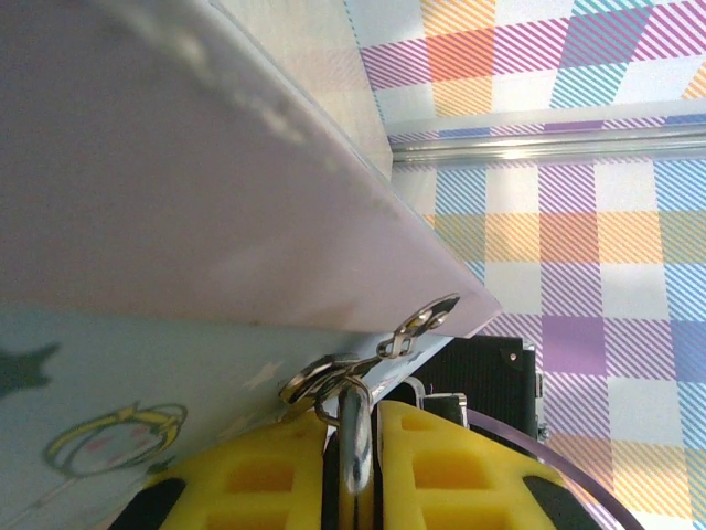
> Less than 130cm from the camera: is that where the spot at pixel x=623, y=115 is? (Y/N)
Y.
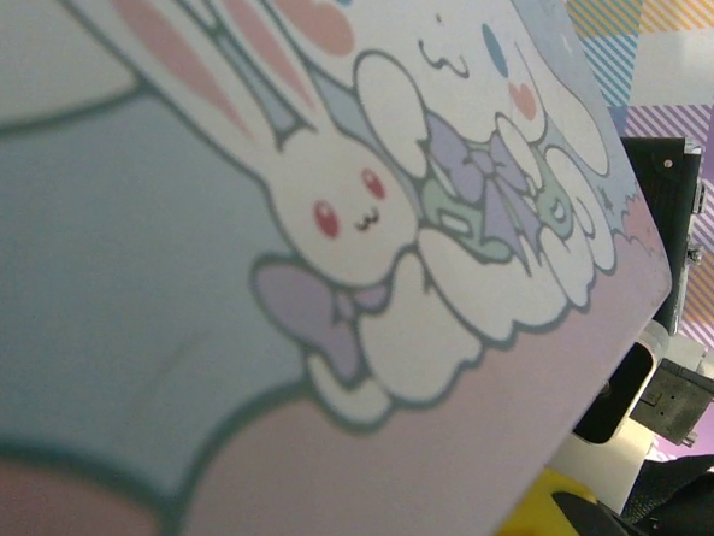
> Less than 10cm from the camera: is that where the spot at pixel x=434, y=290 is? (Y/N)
Y.
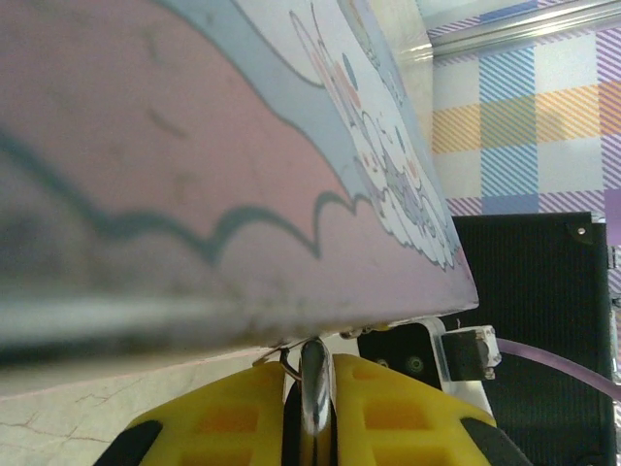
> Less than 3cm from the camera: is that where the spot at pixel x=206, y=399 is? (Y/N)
N.
